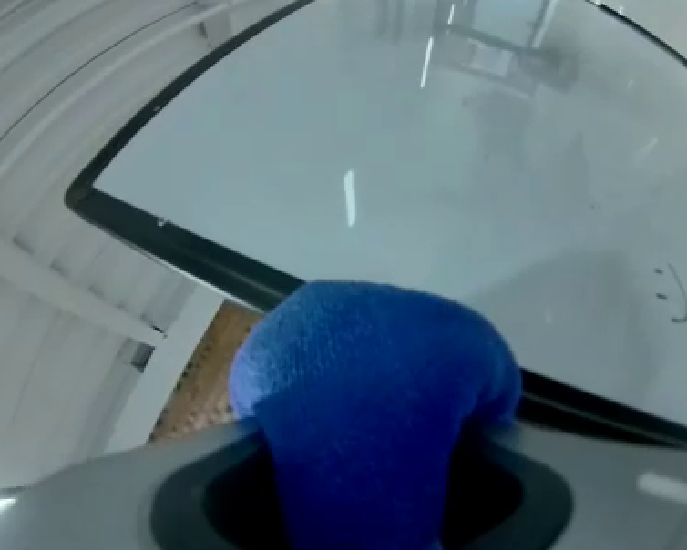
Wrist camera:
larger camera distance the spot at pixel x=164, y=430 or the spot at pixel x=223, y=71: the spot at pixel x=164, y=430
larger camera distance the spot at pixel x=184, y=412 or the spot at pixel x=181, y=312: the spot at pixel x=181, y=312
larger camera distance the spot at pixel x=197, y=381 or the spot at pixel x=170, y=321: the spot at pixel x=170, y=321
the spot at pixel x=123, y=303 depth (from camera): 1.21 m
